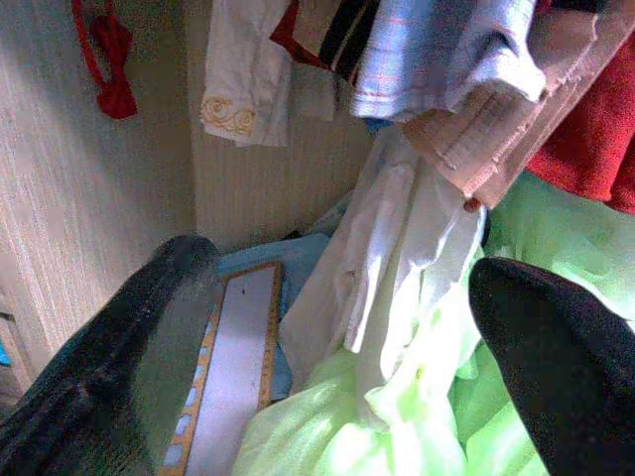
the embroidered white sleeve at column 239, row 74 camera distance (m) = 0.406
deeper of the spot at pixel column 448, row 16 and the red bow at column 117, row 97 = red bow at column 117, row 97
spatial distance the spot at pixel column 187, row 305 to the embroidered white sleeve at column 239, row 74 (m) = 0.376
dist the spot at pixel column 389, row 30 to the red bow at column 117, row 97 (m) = 0.392
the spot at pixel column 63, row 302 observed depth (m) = 0.437
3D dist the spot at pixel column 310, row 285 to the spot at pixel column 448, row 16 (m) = 0.440
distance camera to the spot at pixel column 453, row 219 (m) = 0.227
